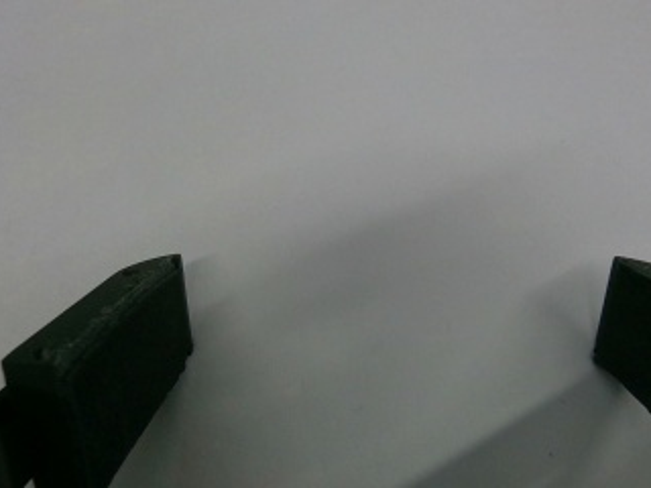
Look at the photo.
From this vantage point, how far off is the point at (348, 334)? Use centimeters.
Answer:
11.0 cm
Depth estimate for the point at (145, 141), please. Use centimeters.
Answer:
14.2 cm
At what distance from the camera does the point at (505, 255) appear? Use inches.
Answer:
4.5 in
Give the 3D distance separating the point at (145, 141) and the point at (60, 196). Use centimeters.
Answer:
2.9 cm
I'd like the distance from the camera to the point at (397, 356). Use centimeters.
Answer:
10.7 cm
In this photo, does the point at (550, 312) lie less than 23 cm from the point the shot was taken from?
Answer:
yes
